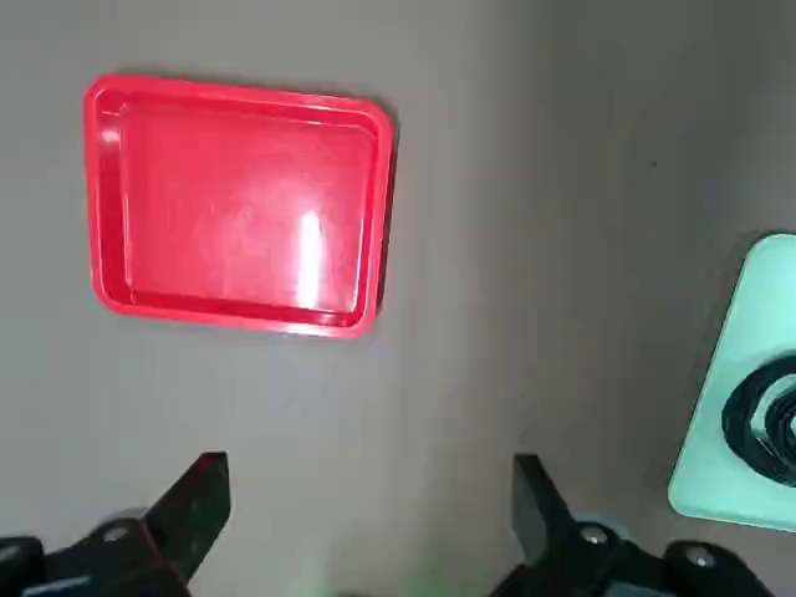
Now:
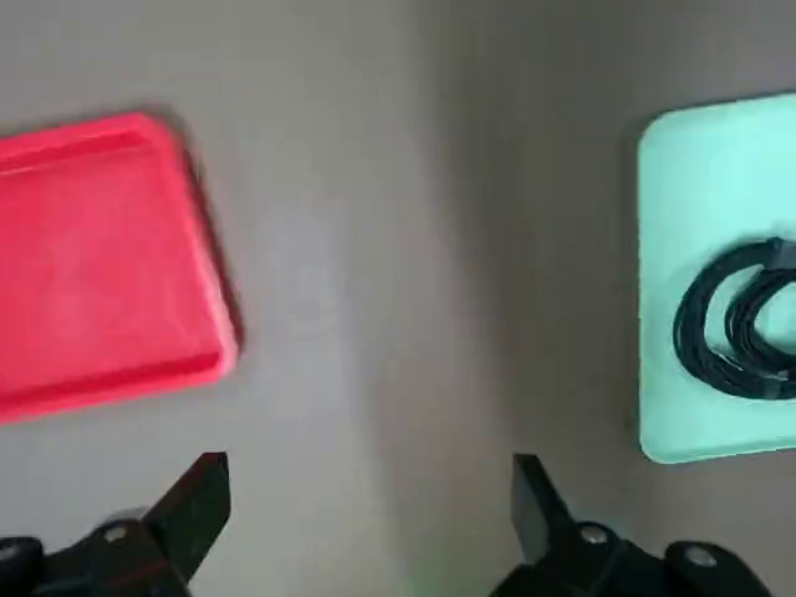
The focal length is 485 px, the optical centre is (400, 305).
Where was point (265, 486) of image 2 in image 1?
[346, 442]
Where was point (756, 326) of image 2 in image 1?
[792, 424]
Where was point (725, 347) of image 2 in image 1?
[762, 434]
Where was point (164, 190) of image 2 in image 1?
[364, 169]
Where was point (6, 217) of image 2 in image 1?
[222, 149]
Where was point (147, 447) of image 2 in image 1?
[258, 378]
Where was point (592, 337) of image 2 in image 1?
[660, 394]
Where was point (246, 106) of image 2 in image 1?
[455, 124]
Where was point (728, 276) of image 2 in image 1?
[782, 376]
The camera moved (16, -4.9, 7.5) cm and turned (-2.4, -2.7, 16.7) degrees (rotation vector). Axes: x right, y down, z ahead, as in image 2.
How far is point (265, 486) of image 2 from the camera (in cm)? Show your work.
Match in image 1: (346, 442)
Lens distortion: small
Without the rotation = (346, 442) rotated by (2.4, 2.7, -16.7) degrees = (407, 427)
Shift in x = 407 − 265 = 142 px
Pixels from centre = 407 − 400 = 7 px
Depth = (focal length × move right − pixels from centre × move ahead) / shift = (485 × 16 − 7 × 7.5) / 142 = (7760 − 52.5) / 142 = 7707.5 / 142 = 54.3 cm
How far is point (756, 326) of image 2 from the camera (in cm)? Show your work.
Match in image 1: (792, 424)
Lens distortion: small
Without the rotation = (792, 424) rotated by (2.4, 2.7, -16.7) degrees = (845, 283)
Shift in x = 845 − 756 = 89 px
Pixels from centre = 845 − 400 = 445 px
Depth = (focal length × move right − pixels from centre × move ahead) / shift = (485 × 16 − 445 × 7.5) / 89 = (7760 − 3337.5) / 89 = 4422.5 / 89 = 49.7 cm
